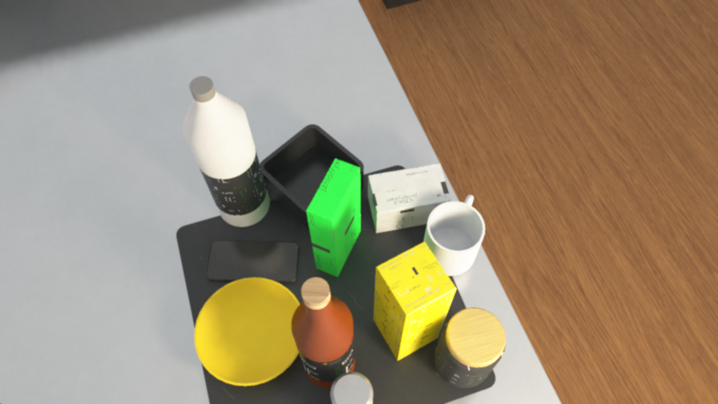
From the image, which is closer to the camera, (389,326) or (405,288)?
(405,288)

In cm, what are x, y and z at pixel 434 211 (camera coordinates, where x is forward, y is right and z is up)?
(91.7, 11.6, -1.4)

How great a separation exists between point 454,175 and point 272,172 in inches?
39.64

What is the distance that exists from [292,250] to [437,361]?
291mm

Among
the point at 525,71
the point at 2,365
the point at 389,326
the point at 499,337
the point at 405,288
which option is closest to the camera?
the point at 405,288

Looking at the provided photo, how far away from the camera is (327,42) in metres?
1.210

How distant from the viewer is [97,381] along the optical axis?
2.909 feet

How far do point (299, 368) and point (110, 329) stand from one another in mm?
301

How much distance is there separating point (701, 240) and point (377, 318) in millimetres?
1365

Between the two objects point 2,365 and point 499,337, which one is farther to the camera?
point 2,365

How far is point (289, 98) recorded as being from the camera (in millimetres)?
1142

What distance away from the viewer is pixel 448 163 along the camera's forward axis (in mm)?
1952

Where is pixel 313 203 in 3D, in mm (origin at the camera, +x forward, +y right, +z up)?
(800, -61, -2)

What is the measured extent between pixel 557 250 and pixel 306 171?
1033 mm

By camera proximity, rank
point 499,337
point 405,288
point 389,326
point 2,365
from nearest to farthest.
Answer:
point 405,288, point 499,337, point 389,326, point 2,365

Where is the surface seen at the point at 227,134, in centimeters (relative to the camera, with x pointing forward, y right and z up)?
(79.9, -17.5, 9.1)

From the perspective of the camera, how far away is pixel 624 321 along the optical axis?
1.691m

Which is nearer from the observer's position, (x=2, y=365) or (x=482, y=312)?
(x=482, y=312)

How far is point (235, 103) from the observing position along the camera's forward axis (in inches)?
32.42

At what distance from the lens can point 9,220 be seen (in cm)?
101.8

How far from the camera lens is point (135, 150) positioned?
108.6cm

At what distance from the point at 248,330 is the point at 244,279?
0.078m

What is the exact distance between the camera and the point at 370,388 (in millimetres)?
748
